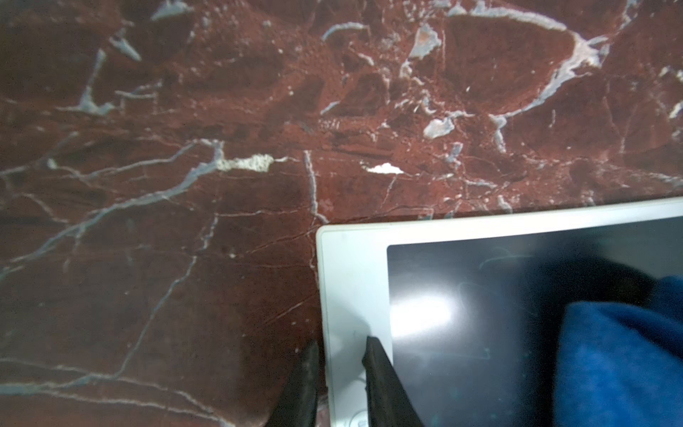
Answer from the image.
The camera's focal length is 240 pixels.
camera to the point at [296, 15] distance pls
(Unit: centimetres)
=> 8.9 cm or so.
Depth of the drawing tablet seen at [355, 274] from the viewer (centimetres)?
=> It's about 9.5 cm away.
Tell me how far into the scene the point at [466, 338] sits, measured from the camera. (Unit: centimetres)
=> Roughly 10.3 cm from the viewpoint.
